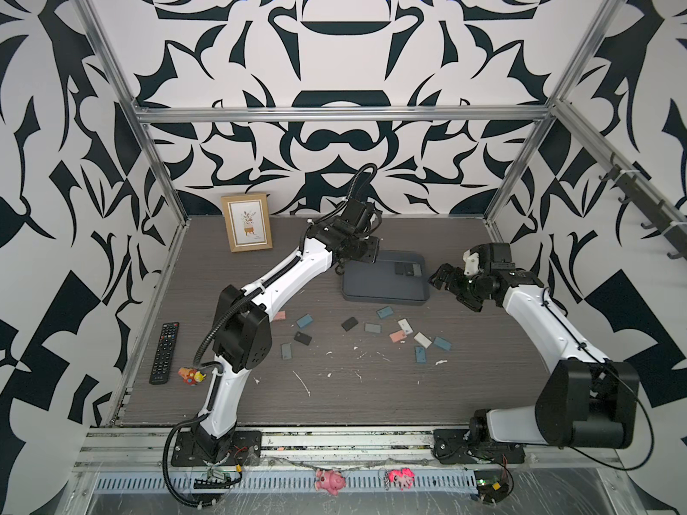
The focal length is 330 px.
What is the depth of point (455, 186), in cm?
116.8
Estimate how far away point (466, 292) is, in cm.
75.6
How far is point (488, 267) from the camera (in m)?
0.678
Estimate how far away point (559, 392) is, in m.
0.442
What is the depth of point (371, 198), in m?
1.218
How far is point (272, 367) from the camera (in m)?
0.882
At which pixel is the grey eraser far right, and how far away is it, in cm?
(438, 341), 91.8 cm
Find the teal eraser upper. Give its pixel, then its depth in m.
(383, 312), 0.976 m
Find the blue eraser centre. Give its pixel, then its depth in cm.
(421, 354), 89.4 cm
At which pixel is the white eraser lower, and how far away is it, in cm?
(423, 340), 92.2 cm
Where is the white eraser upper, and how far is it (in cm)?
(405, 325), 94.9 cm
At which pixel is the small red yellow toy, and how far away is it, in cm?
(191, 376), 82.6 cm
